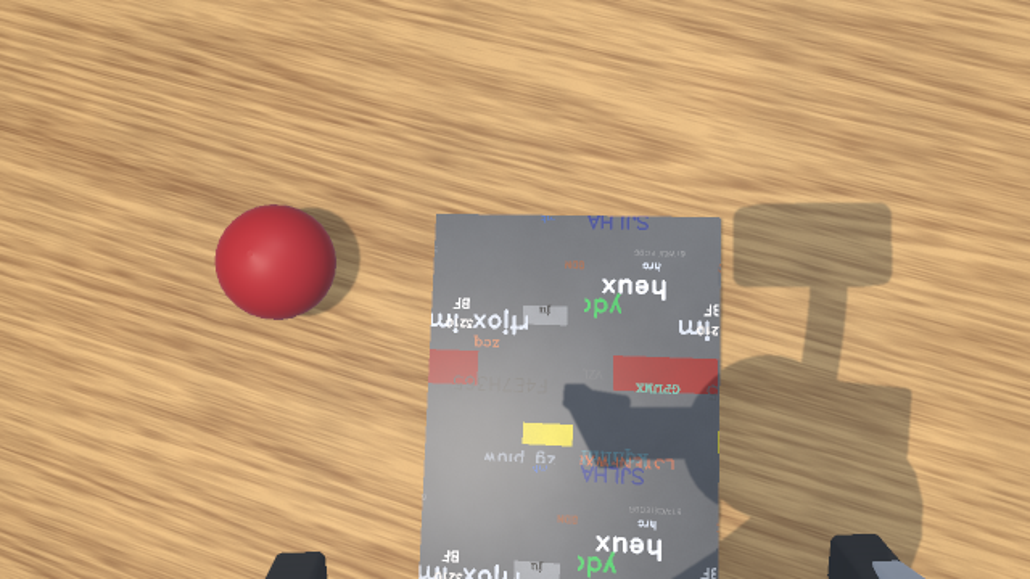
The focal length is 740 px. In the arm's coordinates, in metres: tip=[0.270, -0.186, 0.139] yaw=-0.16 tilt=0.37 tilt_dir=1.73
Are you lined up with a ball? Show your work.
Ball: at (276, 262)
Going straight down, the gripper lands at: (591, 446)
Offset right in the image ≈ -0.139 m
Offset up in the image ≈ 0.089 m
Image right, in the arm's axes = (cos(yaw), sin(yaw)) = (cos(-0.16), sin(-0.16)) = (0.987, -0.159)
Image up, in the arm's axes = (-sin(yaw), cos(yaw)) = (0.159, 0.987)
Move = offset right · image right + offset up · image up = -0.139 · (0.987, -0.159) + 0.089 · (0.159, 0.987) = (-0.123, 0.110) m
New position = tip + move = (0.270, -0.186) + (-0.123, 0.110) = (0.147, -0.076) m
Distance to move = √((-0.123)² + 0.110²) = 0.165 m
Lined up (within 0.02 m)? 0.165 ≥ 0.02, so no
